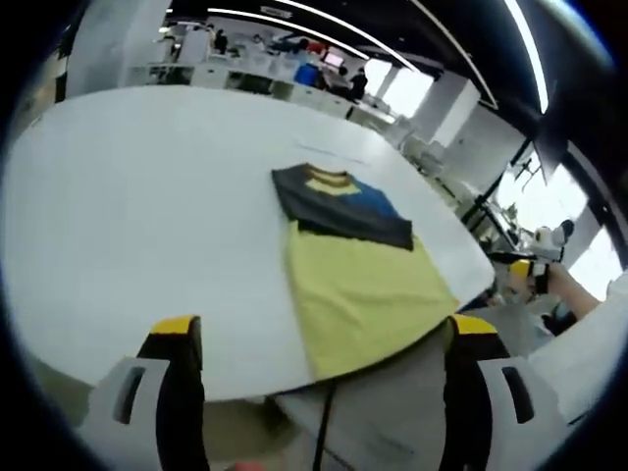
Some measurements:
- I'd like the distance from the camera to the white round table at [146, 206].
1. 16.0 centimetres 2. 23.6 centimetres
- 2
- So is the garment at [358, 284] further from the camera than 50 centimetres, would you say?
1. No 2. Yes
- 1
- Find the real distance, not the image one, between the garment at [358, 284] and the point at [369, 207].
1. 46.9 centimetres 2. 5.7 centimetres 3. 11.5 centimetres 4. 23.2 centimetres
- 4
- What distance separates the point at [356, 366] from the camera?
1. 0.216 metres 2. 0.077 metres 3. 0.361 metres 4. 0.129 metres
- 1
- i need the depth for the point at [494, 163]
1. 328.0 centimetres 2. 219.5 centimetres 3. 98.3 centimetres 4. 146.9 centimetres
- 1
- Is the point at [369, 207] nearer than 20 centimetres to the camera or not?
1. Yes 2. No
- 2
